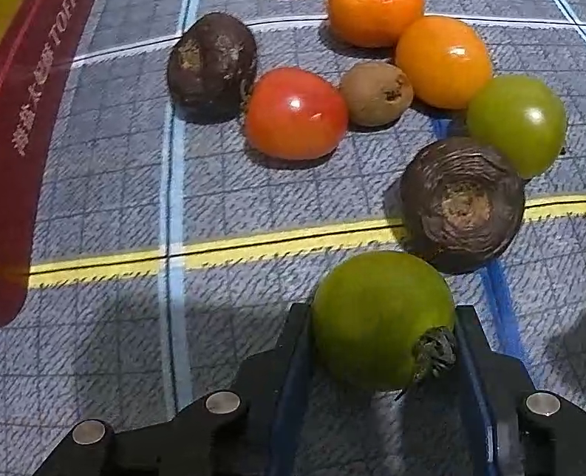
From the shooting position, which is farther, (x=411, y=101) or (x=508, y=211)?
(x=411, y=101)

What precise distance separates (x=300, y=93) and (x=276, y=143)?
0.02 meters

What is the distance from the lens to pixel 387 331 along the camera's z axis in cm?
10.3

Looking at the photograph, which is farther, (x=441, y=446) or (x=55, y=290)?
(x=55, y=290)

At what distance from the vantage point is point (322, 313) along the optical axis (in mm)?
113

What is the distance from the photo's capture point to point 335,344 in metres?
0.11

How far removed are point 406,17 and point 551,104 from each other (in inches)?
2.67

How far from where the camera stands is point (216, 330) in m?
0.14

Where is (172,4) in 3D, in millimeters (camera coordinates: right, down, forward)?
(-68, -118, 210)

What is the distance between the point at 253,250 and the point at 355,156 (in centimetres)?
5.0

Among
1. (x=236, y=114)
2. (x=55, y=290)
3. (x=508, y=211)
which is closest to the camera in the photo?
(x=508, y=211)

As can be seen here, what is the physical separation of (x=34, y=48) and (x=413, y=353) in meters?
0.18

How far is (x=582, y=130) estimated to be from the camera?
0.529 feet

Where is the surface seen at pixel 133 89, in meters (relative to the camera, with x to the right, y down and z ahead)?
(-0.072, -0.062, 0.184)

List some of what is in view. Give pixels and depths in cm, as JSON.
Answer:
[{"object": "green tomato", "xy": [383, 319], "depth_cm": 10.3}, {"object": "dark wrinkled fruit", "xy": [460, 203], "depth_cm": 12.6}, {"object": "small brown fruit", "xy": [375, 92], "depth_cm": 14.8}, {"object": "red tomato", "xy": [295, 113], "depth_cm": 14.0}]

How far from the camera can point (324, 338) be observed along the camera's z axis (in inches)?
4.39

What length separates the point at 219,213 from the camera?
0.15 meters

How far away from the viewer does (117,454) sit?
0.243 ft
